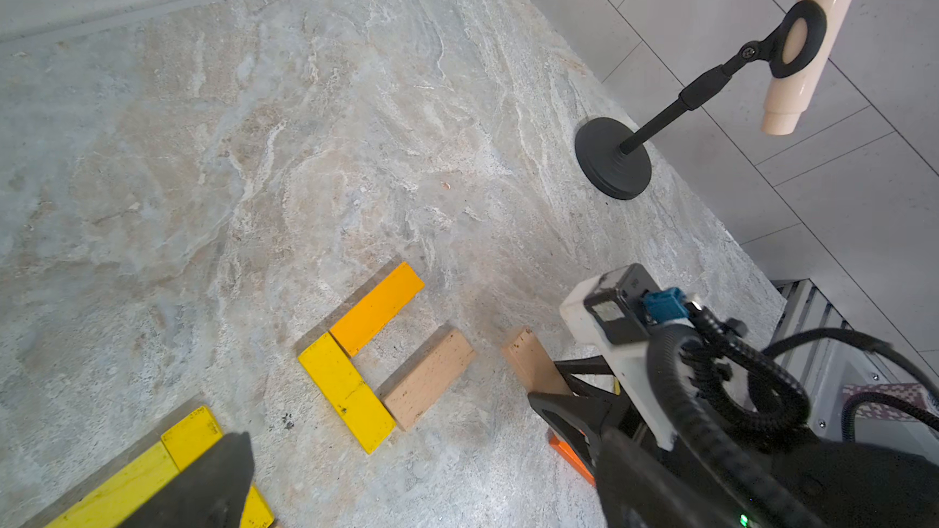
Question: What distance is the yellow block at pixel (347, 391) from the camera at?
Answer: Approx. 28.5 centimeters

